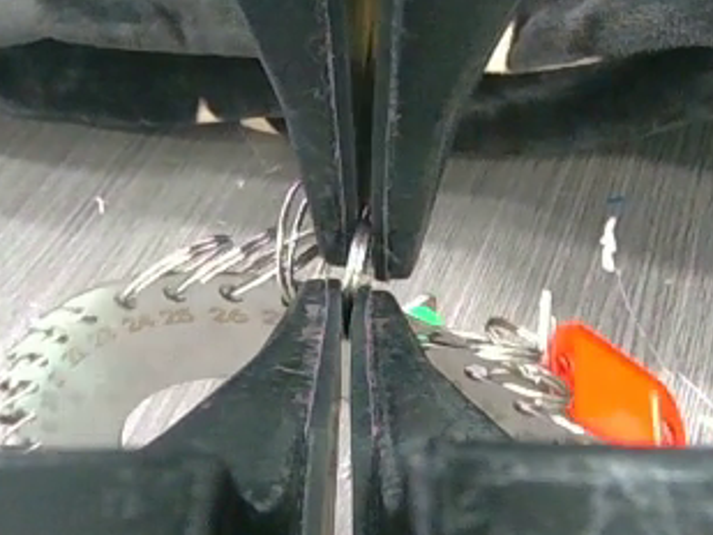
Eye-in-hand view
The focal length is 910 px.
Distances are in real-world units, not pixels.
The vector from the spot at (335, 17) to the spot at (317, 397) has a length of 0.046 m.
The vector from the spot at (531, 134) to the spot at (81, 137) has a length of 0.245 m.
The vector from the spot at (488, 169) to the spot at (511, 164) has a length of 0.011 m.
